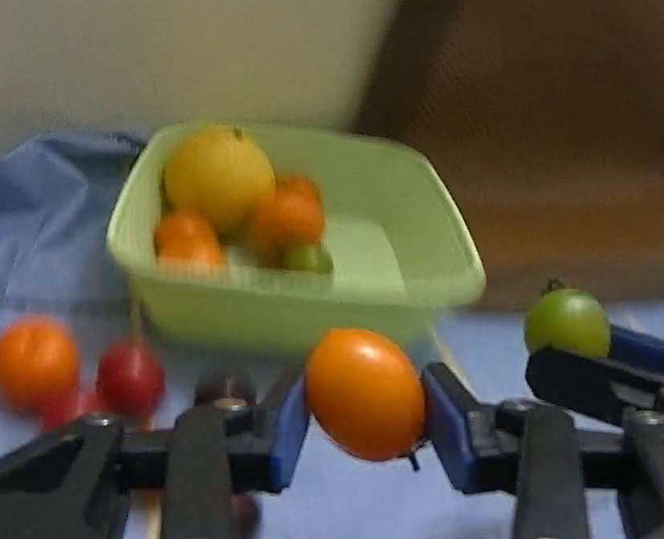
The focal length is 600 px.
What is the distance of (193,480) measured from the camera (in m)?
0.080

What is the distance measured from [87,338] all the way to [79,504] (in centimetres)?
20.9

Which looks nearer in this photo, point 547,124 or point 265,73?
point 265,73

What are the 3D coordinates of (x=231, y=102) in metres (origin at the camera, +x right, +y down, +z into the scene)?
(-0.066, -0.107, 0.370)

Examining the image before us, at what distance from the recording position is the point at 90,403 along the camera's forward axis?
0.208 metres

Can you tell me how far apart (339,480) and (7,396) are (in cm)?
14.0

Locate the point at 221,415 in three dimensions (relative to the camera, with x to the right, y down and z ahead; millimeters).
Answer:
(-21, 27, 108)

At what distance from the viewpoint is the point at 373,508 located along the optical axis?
8.86 inches

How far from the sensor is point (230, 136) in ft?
1.073

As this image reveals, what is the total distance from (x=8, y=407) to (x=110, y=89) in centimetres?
20.5

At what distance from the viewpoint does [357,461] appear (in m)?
0.242

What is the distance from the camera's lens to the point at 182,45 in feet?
1.095

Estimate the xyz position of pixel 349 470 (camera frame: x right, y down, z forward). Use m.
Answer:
(0.006, 0.083, 0.238)

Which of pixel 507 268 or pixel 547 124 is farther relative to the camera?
pixel 547 124

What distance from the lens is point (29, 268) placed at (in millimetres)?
289

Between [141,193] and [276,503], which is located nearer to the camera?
[276,503]

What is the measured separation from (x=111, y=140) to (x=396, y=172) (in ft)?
0.597

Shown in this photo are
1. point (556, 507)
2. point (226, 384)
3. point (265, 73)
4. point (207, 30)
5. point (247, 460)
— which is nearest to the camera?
point (556, 507)

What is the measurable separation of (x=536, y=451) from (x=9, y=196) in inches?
12.61

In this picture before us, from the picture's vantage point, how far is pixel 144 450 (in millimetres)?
94

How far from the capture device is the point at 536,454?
0.279 feet

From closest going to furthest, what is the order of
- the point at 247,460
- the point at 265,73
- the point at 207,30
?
1. the point at 247,460
2. the point at 207,30
3. the point at 265,73

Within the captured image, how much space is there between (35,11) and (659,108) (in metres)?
0.495
